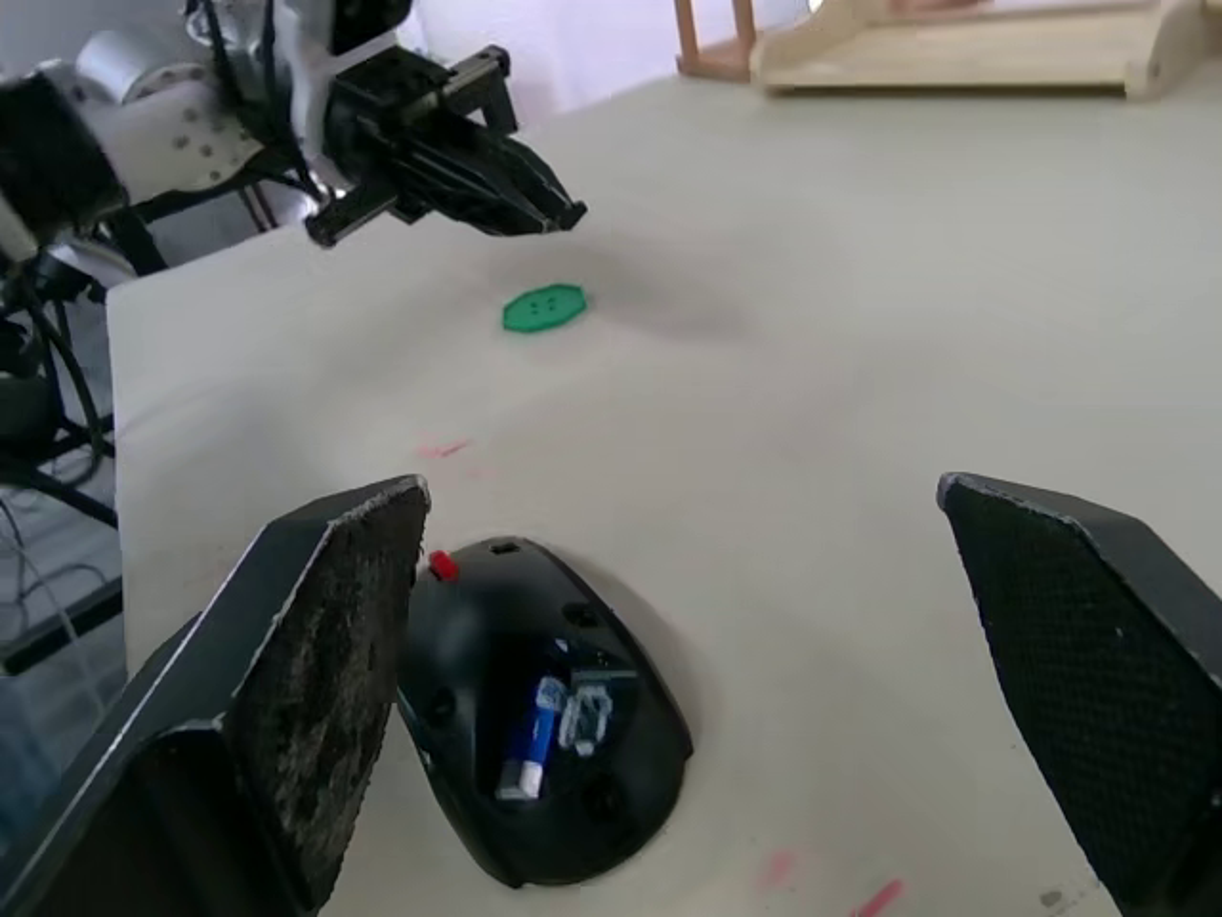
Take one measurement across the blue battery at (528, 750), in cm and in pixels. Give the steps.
Actual size ≈ 2.8 cm
Edge pixels: (515, 799), (550, 676)
Apparent size = √((550 - 515)² + (799 - 676)²) = 128 px
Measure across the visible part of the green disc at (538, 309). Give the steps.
Actual size ≈ 4.5 cm
Edge pixels: (503, 318), (584, 298)
Apparent size = √((584 - 503)² + (318 - 298)²) = 83 px
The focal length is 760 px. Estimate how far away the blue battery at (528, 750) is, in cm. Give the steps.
Distance = focal length × actual size / apparent size = 760 × 2.8 / 128 = 16.6 cm
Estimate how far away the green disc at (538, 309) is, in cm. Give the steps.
Distance = focal length × actual size / apparent size = 760 × 4.5 / 83 = 41.2 cm
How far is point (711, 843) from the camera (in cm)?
16.9
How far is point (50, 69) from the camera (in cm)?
30.7
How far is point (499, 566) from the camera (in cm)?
21.2
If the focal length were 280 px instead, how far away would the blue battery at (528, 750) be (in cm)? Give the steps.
Distance = focal length × actual size / apparent size = 280 × 2.8 / 128 = 6.1 cm
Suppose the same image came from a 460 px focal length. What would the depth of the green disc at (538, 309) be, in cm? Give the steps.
Distance = focal length × actual size / apparent size = 460 × 4.5 / 83 = 24.9 cm
